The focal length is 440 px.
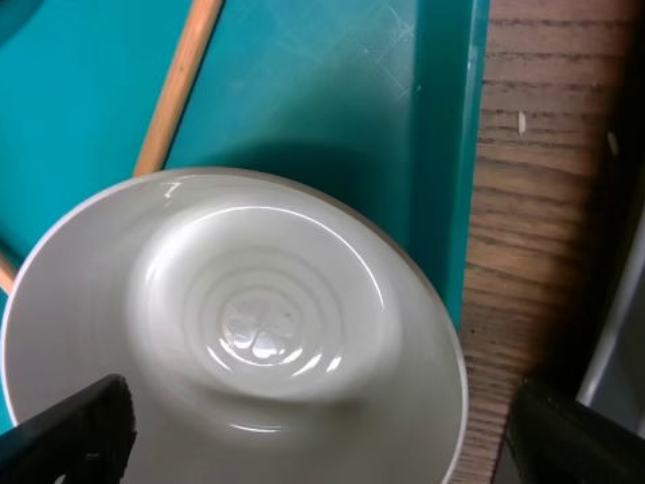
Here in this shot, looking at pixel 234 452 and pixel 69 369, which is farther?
pixel 234 452

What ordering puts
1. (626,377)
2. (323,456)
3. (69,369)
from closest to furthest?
1. (626,377)
2. (69,369)
3. (323,456)

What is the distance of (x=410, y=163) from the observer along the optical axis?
0.448ft

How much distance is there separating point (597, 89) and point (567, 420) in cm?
10.1

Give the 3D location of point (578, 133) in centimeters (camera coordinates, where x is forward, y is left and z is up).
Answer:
(13.2, -7.8, 3.3)

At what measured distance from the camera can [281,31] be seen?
13.0 cm

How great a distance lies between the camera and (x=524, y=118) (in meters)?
0.132

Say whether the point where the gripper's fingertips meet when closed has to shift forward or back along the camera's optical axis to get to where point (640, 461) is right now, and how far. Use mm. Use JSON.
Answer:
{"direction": "back", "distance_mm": 35}

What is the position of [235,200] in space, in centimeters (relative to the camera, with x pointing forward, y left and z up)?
(13.4, 2.7, 1.3)

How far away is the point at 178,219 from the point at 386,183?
0.066m

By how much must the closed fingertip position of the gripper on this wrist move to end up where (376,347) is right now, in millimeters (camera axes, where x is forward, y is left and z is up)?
(52, -19, -1)

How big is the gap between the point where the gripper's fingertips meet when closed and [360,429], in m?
0.060

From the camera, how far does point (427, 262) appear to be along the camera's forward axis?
0.138m

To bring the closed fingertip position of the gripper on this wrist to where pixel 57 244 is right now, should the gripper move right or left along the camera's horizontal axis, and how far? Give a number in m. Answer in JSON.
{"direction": "left", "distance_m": 0.063}

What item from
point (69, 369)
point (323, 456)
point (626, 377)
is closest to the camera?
point (626, 377)

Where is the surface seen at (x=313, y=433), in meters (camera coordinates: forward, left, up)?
(0.155, 0.003, -0.068)

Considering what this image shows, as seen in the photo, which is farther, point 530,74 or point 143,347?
point 143,347

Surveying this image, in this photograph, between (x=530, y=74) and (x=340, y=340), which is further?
(x=340, y=340)

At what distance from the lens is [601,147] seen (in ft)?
0.435

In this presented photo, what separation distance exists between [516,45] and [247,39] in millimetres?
80

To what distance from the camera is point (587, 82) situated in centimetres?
12.8

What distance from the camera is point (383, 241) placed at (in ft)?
0.321

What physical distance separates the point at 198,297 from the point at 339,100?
8.1 cm

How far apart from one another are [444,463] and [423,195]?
0.075 m

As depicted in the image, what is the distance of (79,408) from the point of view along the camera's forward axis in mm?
76

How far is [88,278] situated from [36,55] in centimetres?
7.7

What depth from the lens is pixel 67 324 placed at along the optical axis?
12.3 centimetres
